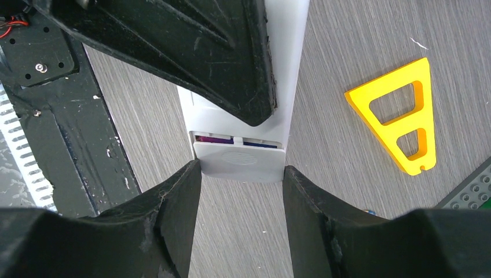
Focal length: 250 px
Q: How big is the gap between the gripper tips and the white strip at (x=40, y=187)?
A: 0.297 m
